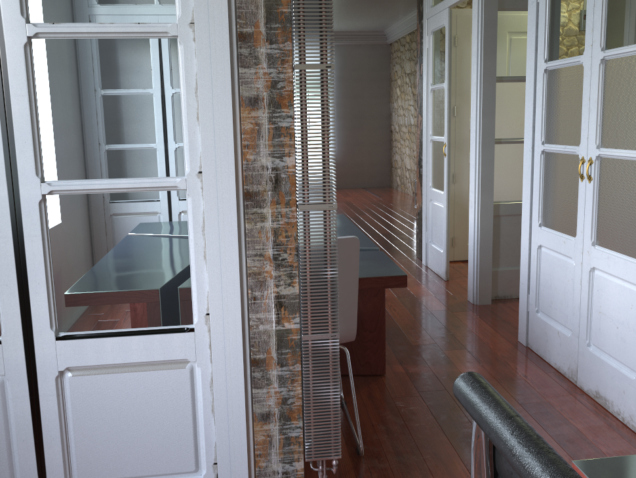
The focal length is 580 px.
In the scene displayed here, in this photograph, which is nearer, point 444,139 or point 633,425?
point 633,425

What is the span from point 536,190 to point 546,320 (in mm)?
712

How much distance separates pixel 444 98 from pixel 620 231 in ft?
7.93

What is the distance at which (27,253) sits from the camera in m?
1.66

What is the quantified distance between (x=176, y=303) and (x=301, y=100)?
71 centimetres

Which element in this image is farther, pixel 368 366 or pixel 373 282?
pixel 368 366

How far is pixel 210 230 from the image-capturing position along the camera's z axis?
170 cm

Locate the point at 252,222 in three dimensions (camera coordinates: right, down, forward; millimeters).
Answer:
(-193, -47, 1699)

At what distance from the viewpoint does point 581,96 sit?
274cm

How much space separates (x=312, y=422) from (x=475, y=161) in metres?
2.71

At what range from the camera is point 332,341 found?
5.82ft

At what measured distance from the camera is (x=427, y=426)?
260 cm

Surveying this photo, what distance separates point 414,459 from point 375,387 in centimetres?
64

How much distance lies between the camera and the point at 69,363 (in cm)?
174

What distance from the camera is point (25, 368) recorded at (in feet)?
5.66

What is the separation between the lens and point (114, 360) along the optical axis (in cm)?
176

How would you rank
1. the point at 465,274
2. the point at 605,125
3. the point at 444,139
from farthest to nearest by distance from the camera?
the point at 465,274 > the point at 444,139 > the point at 605,125

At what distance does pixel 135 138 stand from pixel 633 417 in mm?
2302

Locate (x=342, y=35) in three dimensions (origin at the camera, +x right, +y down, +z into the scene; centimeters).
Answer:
(47, -387, 1088)

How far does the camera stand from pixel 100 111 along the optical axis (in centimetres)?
162

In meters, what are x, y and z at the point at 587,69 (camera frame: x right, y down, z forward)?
(1.25, -0.78, 2.66)

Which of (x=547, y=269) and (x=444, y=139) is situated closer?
(x=547, y=269)

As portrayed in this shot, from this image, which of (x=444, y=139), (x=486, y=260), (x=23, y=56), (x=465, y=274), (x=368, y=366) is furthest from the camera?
(x=465, y=274)
